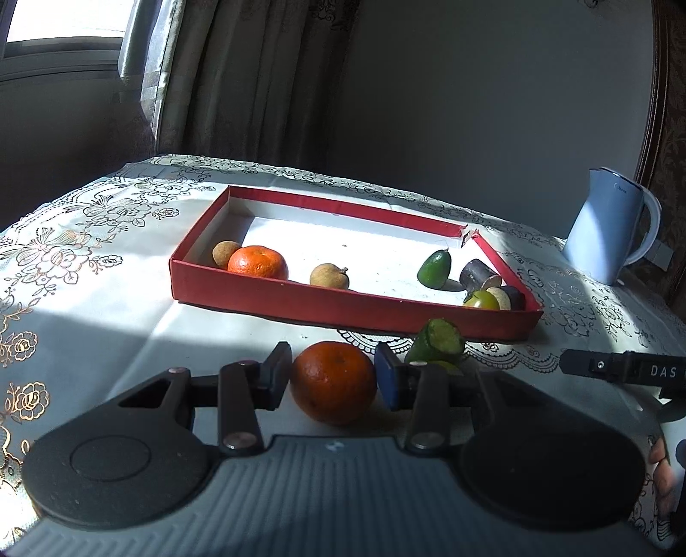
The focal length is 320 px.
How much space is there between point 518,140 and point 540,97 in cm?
23.7

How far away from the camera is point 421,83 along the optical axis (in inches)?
44.84

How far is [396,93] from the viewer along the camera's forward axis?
118.2 centimetres

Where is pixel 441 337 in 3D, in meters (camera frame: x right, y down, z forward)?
(0.070, 0.043, 0.198)

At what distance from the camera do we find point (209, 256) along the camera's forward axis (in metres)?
0.274

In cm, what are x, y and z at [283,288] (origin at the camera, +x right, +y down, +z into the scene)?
(-3.4, 1.0, 21.1)

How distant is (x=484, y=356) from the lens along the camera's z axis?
237 mm

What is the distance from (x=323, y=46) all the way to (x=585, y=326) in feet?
4.020

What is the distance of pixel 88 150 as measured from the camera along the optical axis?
0.571 metres

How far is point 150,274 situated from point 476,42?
4.753 feet

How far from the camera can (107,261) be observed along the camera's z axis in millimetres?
234

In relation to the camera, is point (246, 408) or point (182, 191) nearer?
point (246, 408)

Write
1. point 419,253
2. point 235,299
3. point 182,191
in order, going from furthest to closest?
point 182,191, point 419,253, point 235,299

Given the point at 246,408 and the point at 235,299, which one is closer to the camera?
the point at 246,408

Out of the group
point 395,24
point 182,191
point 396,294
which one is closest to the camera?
point 396,294

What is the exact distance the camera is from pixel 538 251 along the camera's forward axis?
0.547m

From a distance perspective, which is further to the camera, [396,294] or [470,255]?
[470,255]

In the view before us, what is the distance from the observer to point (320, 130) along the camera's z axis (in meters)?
1.276

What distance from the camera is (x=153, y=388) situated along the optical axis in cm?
8.2

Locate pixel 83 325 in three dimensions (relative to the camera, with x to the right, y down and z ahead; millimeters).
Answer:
(-172, 37, 167)

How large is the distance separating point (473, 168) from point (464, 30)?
2.085ft

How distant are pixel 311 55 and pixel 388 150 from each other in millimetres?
520

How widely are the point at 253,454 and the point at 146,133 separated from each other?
76.5 cm
